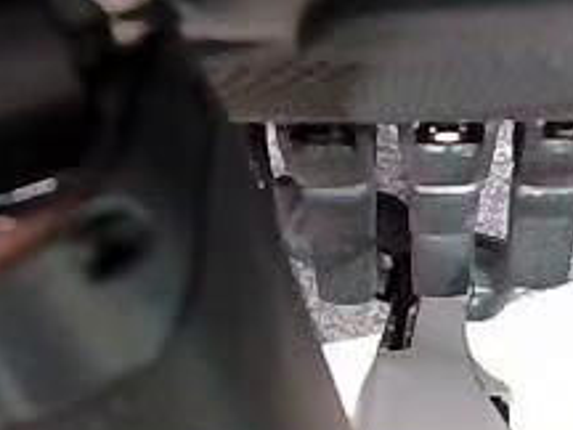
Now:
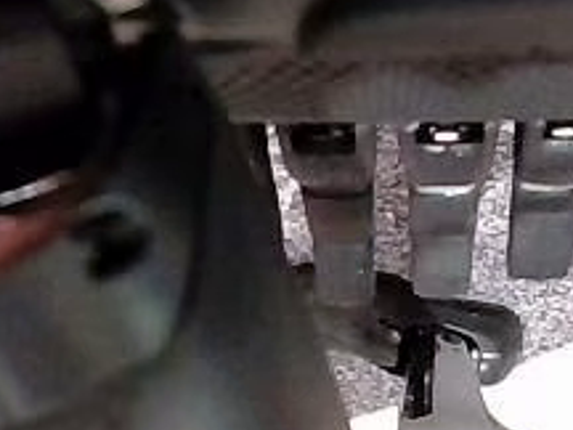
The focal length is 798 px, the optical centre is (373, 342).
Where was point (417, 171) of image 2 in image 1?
on the gripper
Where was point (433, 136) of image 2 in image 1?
on the gripper
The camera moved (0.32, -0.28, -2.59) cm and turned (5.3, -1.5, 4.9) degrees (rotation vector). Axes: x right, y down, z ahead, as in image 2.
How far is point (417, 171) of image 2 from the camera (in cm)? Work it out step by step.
Same point in image 1: it moves with the camera, so can't triangulate
Depth by eye ≈ 14.2 cm
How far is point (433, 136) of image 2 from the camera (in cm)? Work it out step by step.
Same point in image 1: it moves with the camera, so can't triangulate
Depth by eye ≈ 12.4 cm
